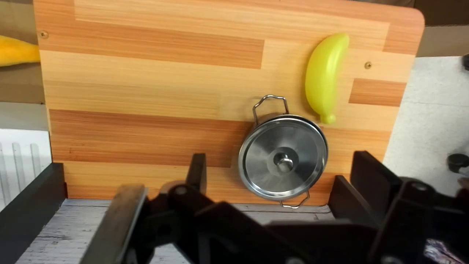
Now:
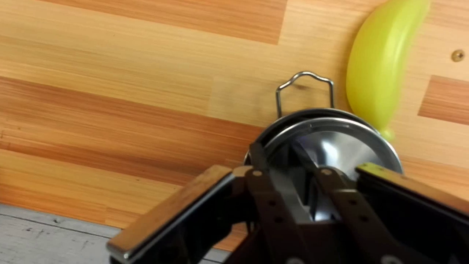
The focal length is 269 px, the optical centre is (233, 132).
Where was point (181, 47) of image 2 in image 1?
[196, 77]
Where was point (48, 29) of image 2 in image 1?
[98, 73]
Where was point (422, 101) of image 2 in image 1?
[350, 94]
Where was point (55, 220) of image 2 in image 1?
hidden
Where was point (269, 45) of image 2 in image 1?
[255, 69]
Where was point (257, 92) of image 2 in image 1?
[250, 100]
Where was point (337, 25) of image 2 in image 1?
[296, 53]
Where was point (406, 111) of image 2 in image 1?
[341, 101]
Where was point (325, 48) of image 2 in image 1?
[290, 68]
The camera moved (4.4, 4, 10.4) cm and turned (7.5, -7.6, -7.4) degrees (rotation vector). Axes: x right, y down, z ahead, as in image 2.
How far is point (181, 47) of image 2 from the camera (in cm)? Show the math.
In image 1: (196, 77)
Lens distortion: small
Without the rotation = (196, 77) rotated by (-7.5, 7.6, 7.4) degrees = (237, 111)
Shift in y = 111 - 47 = 64 px
Pixels from centre = 111 - 132 = -21 px
Depth = (focal length * move down - pixels from centre * move ahead) / shift = (269 * 4 - (-21) * 10.4) / 64 = (1076 - (-218.4)) / 64 = 1294.4 / 64 = 20.2 cm
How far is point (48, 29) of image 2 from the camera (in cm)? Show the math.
In image 1: (98, 73)
Lens distortion: small
Without the rotation = (98, 73) rotated by (-7.5, 7.6, 7.4) degrees = (148, 98)
Shift in x = 148 - 48 = 100 px
Pixels from centre = 148 - 233 = -85 px
Depth = (focal length * move right - pixels from centre * move ahead) / shift = (269 * 4.4 - (-85) * 10.4) / 100 = (1183.6 - (-884)) / 100 = 2067.6 / 100 = 20.7 cm
